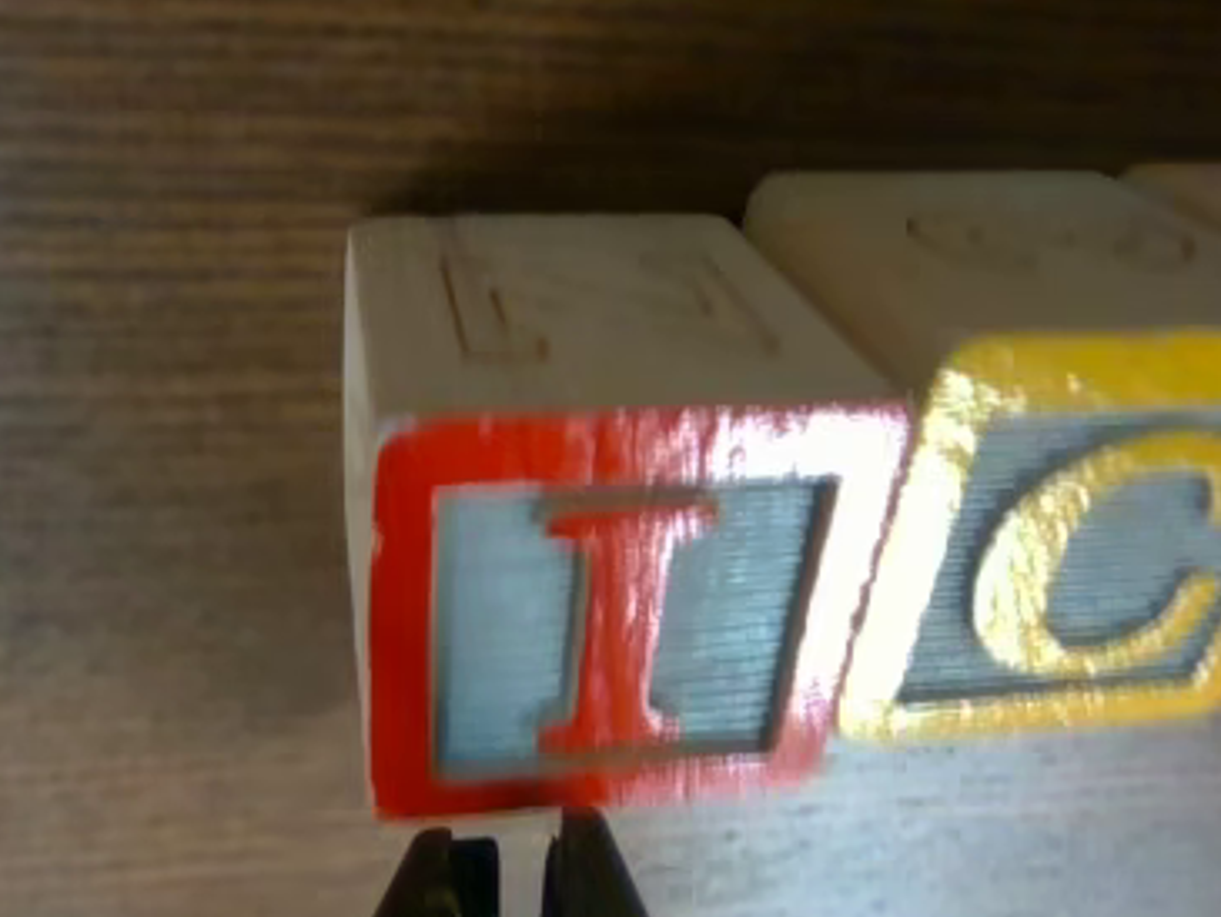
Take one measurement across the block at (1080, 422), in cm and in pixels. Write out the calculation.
Actual size: about 4.0 cm
Edges: (1080, 175), (1080, 724)
Size in pixels = 724 - 175 = 549 px
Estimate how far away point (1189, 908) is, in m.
0.145
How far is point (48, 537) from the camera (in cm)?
9.1
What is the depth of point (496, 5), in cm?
7.3
